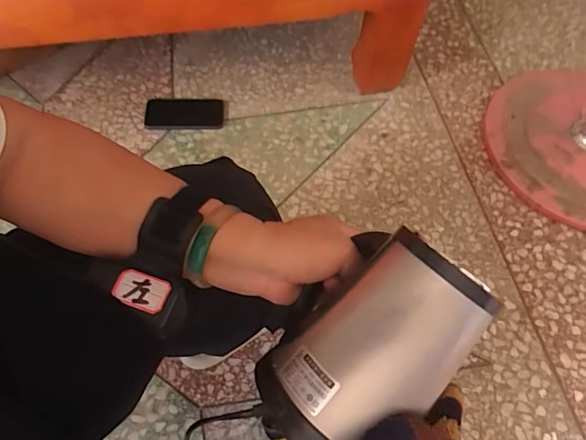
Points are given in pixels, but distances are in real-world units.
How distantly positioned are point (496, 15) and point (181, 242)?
3.941 feet

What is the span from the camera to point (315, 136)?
99.0cm

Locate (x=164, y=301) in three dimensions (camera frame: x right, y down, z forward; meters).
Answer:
(-0.086, 0.055, 0.316)

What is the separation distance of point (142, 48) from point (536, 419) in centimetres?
106.9

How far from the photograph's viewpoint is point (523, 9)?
121.8cm

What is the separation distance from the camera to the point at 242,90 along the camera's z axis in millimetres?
1042

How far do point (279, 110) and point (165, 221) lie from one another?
0.73 meters

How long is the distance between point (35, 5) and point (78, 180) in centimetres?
55.9

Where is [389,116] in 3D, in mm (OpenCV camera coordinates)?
(210, -224, 1026)

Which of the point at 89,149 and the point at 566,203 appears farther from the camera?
the point at 566,203

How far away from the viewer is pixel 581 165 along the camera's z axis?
0.93 metres

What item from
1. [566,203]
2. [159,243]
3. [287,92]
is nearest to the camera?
[159,243]

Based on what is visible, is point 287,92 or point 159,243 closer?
point 159,243

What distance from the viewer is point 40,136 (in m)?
0.33

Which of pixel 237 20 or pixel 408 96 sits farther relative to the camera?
pixel 408 96

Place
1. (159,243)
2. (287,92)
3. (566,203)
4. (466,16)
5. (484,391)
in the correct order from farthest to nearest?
(466,16), (287,92), (566,203), (484,391), (159,243)

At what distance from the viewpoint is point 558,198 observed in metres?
0.90

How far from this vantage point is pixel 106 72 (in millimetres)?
1043

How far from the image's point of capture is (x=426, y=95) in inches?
41.65

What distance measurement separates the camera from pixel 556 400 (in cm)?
74.2

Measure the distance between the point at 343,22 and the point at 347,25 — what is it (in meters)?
0.01

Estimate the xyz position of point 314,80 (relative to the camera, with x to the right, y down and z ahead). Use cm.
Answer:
(5.0, -31.6, 107.5)

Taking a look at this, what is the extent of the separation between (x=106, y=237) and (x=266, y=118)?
2.326ft
